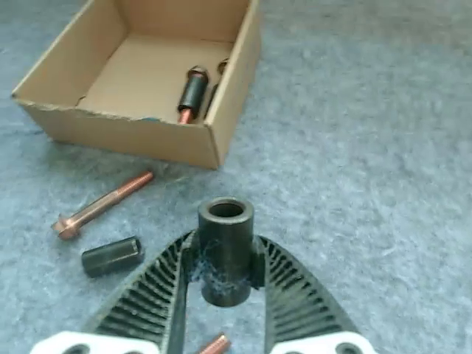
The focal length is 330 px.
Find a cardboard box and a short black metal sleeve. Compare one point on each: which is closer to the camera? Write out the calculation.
Cardboard box: at (104, 88), depth ~ 30.6 cm
Short black metal sleeve: at (122, 254), depth ~ 20.4 cm
Comparison: 20.4 < 30.6
Closer: short black metal sleeve
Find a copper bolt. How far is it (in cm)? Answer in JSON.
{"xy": [68, 226], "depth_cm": 21.6}
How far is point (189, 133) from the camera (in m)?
0.218
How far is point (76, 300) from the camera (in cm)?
20.4
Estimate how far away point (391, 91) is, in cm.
27.9
